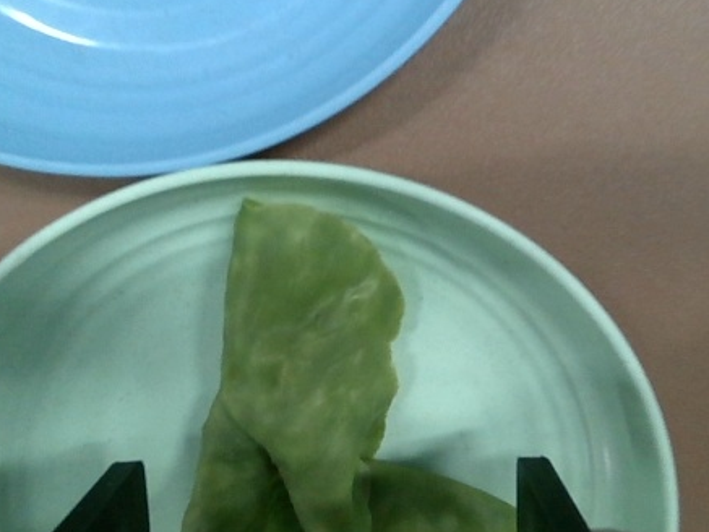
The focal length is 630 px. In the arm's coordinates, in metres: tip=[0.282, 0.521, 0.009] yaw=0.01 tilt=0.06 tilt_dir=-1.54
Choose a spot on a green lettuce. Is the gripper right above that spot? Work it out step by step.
Green lettuce: pixel (294, 513)
Going straight down, the gripper lands at: (334, 467)
Error right in the picture ≈ -0.009 m
Error up in the picture ≈ -0.007 m
Picture right, in the arm's axes = (cos(yaw), sin(yaw)) = (cos(0.01), sin(0.01)) = (1.000, 0.010)
Picture up, in the arm's axes = (-sin(yaw), cos(yaw)) = (-0.010, 1.000)
Move = error right * picture right + error up * picture up = -0.009 * (1.000, 0.010) + (-0.007) * (-0.010, 1.000) = (-0.009, -0.007) m
New position = tip + move = (0.282, 0.521) + (-0.009, -0.007) = (0.273, 0.514) m
Distance to move = sqrt((-0.009)^2 + (-0.007)^2) = 0.011 m
Lined up (within 0.02 m)? 0.011 < 0.02, so yes
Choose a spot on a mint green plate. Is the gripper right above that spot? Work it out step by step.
Mint green plate: pixel (73, 365)
Going straight down, the gripper lands at: (334, 467)
Error right in the picture ≈ -0.067 m
Error up in the picture ≈ 0.029 m
Picture right, in the arm's axes = (cos(yaw), sin(yaw)) = (cos(0.01), sin(0.01)) = (1.000, 0.010)
Picture up, in the arm's axes = (-sin(yaw), cos(yaw)) = (-0.010, 1.000)
Move = error right * picture right + error up * picture up = -0.067 * (1.000, 0.010) + 0.029 * (-0.010, 1.000) = (-0.067, 0.028) m
New position = tip + move = (0.282, 0.521) + (-0.067, 0.028) = (0.215, 0.549) m
Distance to move = sqrt((-0.067)^2 + 0.028^2) = 0.073 m
Lined up (within 0.02 m)? 0.073 >= 0.02, so no
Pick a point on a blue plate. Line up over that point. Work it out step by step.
Blue plate: pixel (73, 10)
Going straight down, the gripper lands at: (334, 467)
Error right in the picture ≈ -0.060 m
Error up in the picture ≈ 0.117 m
Picture right, in the arm's axes = (cos(yaw), sin(yaw)) = (cos(0.01), sin(0.01)) = (1.000, 0.010)
Picture up, in the arm's axes = (-sin(yaw), cos(yaw)) = (-0.010, 1.000)
Move = error right * picture right + error up * picture up = -0.060 * (1.000, 0.010) + 0.117 * (-0.010, 1.000) = (-0.061, 0.116) m
New position = tip + move = (0.282, 0.521) + (-0.061, 0.116) = (0.221, 0.637) m
Distance to move = sqrt((-0.061)^2 + 0.116^2) = 0.131 m
Lined up to begin with (within 0.02 m)? 0.131 >= 0.02, so no
